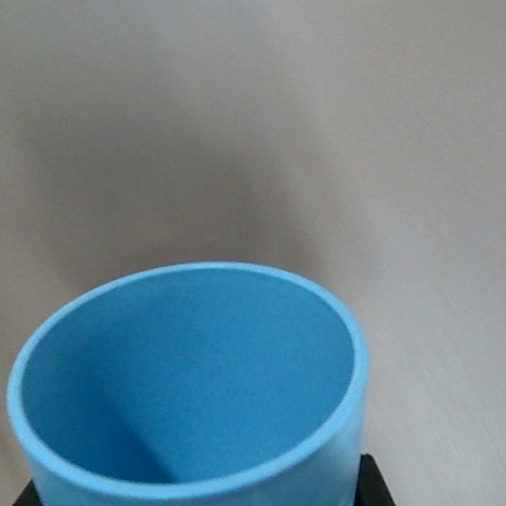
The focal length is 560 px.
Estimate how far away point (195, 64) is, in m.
0.252
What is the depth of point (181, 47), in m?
0.252
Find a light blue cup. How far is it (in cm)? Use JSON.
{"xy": [184, 403], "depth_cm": 16.9}
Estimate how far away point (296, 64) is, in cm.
24.8
